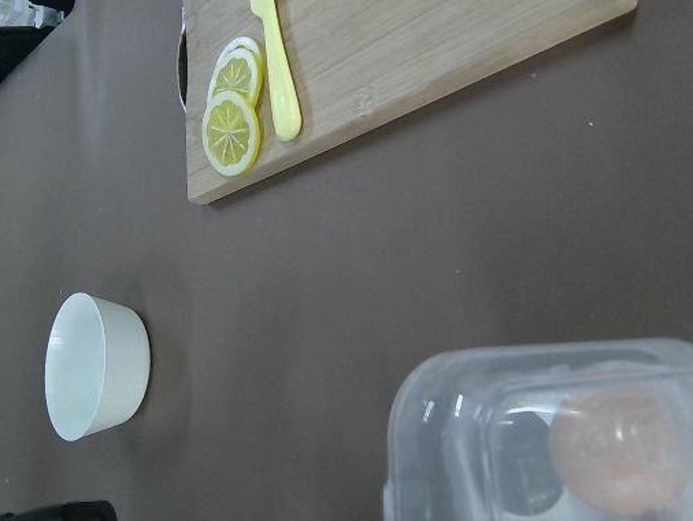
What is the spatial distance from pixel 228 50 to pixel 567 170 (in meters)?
0.268

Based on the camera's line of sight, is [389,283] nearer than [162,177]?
Yes

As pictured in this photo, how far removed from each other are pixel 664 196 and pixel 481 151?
0.091m

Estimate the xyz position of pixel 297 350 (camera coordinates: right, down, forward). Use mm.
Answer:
(-31, 56, 399)

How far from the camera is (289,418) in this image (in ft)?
1.306

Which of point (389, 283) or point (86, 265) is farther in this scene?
point (86, 265)

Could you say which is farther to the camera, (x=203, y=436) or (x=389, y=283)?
(x=203, y=436)

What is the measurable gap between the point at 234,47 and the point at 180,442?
29.4 centimetres

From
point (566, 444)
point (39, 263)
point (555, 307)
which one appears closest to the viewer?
point (566, 444)

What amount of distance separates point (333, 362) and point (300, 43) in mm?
200

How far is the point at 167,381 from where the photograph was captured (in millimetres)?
503

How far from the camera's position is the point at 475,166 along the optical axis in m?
0.318

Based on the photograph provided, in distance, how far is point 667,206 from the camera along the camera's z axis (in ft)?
0.831

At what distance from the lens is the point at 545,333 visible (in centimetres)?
28.4

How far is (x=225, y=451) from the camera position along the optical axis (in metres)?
0.441

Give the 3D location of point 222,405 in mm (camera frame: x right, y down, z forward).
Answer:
(-87, 102, 449)

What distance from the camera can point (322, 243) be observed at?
392 mm

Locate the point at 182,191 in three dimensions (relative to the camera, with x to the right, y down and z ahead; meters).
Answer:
(-0.135, -0.057, 0.517)

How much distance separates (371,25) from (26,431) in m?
0.597

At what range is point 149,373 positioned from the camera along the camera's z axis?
0.524 m

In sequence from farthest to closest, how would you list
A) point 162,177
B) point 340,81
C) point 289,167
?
point 162,177 > point 289,167 > point 340,81

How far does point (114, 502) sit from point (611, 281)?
45.7cm

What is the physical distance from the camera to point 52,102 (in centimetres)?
75.8
